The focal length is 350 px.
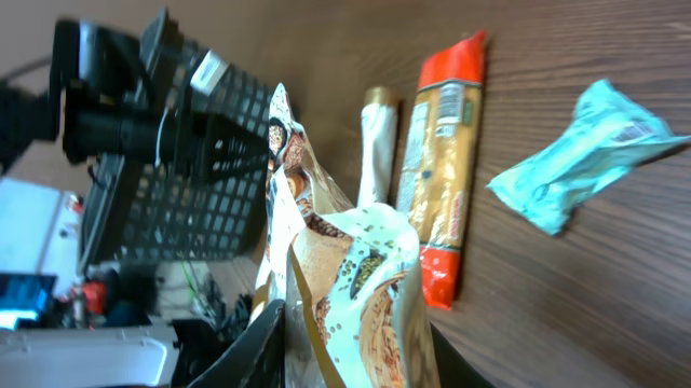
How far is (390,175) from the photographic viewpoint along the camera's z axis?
0.459 m

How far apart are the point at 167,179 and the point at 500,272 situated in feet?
1.544

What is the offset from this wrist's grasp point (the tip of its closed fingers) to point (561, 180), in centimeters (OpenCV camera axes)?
(18.0, -4.5, 18.9)

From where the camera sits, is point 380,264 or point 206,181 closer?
point 380,264

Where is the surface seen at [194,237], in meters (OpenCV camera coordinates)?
(-0.260, 0.080, 0.616)

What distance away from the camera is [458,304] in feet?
1.184

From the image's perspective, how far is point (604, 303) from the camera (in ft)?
0.888

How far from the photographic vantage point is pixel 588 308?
27.7 centimetres

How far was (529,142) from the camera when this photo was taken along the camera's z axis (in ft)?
1.130

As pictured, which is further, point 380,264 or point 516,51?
point 516,51

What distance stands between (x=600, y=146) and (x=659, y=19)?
12.7 cm

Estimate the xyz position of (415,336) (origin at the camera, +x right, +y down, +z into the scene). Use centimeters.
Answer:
(1.4, 2.9, 6.9)

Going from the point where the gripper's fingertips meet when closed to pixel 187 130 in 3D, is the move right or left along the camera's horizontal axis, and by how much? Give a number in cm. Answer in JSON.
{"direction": "left", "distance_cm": 15.8}

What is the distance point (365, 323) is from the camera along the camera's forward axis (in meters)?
0.068

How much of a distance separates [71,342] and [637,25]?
0.648 m

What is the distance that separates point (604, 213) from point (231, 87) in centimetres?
52.8

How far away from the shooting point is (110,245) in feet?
1.670

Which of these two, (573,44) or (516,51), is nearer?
(573,44)

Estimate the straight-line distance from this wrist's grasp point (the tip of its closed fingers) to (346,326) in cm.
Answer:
2.7

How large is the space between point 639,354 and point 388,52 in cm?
47.0

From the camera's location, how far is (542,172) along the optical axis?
0.969ft

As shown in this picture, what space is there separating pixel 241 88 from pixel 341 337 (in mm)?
583

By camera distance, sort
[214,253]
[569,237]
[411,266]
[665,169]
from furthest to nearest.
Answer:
[214,253] > [569,237] > [665,169] > [411,266]

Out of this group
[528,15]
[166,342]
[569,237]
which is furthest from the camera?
[166,342]

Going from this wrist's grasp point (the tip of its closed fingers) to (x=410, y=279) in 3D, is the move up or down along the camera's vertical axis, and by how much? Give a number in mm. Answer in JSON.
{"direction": "up", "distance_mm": 18}

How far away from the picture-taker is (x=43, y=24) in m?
0.780

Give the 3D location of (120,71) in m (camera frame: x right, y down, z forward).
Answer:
(-0.222, -0.121, 0.347)
